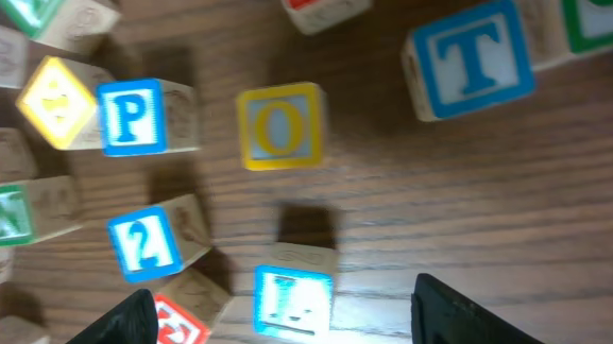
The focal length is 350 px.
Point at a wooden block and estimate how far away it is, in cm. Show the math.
Position in the image: (29, 209)
Opposite edges: (23, 181), (35, 242)
Span in pixels = sqrt((35 - 23)**2 + (242 - 181)**2) = 62 px
Actual span ~ 3.0 cm
Depth = focal length * actual span / span in pixels = 350 * 3.0 / 62 = 16.9 cm
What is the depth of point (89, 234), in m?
0.192
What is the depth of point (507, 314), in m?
0.144
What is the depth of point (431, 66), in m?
0.111
